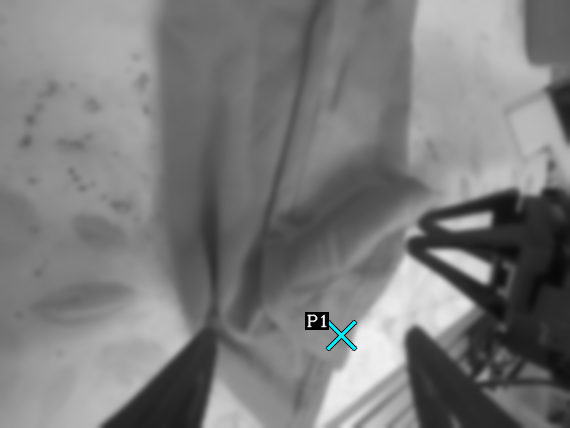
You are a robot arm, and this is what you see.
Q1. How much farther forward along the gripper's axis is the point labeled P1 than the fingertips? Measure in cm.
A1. 5.5 cm

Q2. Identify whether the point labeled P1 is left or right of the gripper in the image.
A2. right

